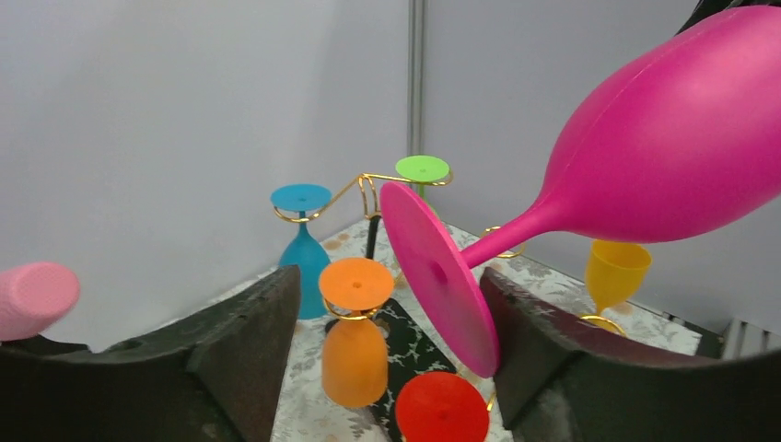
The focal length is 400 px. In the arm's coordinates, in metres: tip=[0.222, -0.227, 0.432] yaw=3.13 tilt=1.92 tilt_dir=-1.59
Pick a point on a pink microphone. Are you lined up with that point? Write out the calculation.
Pink microphone: at (39, 284)
Where the gripper would land if it went straight down: (386, 275)
Offset right in the picture ≈ -0.213 m
Offset up in the picture ≈ 0.068 m (measured parallel to the ground, though from here the point appears below the landing spot)
Picture right, in the arm's axes = (cos(yaw), sin(yaw)) = (cos(3.13), sin(3.13)) = (-1.000, 0.012)
Picture up, in the arm's axes = (-sin(yaw), cos(yaw)) = (-0.012, -1.000)
Move = offset right × picture right + offset up × picture up = -0.213 × (-1.000, 0.012) + 0.068 × (-0.012, -1.000) = (0.212, -0.071) m
Target = tip + move = (0.222, -0.227) + (0.212, -0.071) = (0.434, -0.298) m
Distance to move = √(0.212² + (-0.071)²) = 0.224 m
Lined up (within 0.02 m)? 0.224 ≥ 0.02, so no
